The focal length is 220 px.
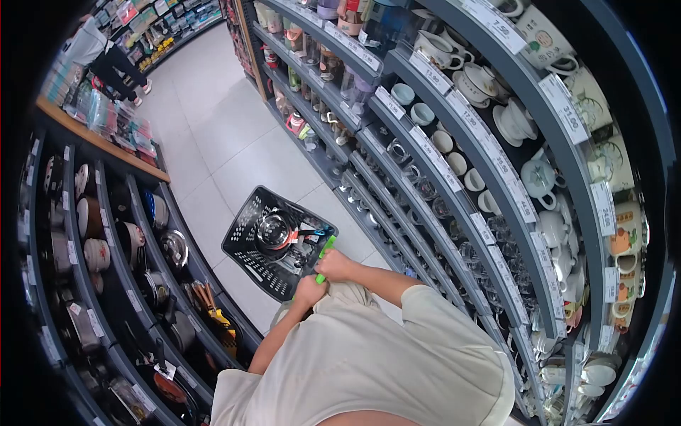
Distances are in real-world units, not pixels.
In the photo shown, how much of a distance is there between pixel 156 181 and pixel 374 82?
5.507 ft

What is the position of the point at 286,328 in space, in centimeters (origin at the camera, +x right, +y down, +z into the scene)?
(-15.6, 27.6, 46.3)

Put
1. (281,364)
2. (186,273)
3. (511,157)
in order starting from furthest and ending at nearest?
(186,273), (511,157), (281,364)

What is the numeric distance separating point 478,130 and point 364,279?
0.430 metres

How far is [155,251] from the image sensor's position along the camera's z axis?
31.38 inches

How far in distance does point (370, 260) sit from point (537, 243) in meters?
1.315

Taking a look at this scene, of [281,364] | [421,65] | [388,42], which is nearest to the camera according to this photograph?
[281,364]

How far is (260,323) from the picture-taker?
133.2 centimetres

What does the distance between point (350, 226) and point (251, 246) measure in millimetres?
702

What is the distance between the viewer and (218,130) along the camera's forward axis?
4.742 feet

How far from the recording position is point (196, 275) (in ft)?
3.817

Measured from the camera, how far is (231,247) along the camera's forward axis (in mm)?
944

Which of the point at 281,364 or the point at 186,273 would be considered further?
the point at 186,273

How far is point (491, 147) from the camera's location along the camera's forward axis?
1.067ft

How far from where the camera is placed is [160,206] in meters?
1.099

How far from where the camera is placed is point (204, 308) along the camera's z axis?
3.497ft

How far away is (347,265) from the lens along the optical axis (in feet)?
1.908

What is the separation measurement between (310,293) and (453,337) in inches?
16.63

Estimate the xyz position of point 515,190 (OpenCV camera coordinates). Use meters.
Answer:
(0.315, -0.048, 0.327)

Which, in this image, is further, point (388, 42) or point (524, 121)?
point (388, 42)

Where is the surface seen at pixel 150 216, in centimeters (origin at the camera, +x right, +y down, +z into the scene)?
(-125.8, 0.5, 93.4)

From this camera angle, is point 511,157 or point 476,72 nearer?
point 476,72

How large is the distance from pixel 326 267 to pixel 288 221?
0.716m
